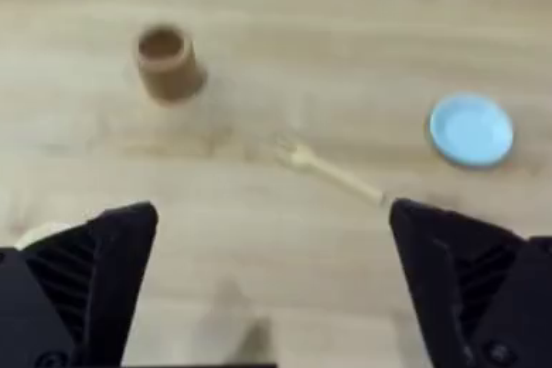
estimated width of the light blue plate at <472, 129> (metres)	0.08
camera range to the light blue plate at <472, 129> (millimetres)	513
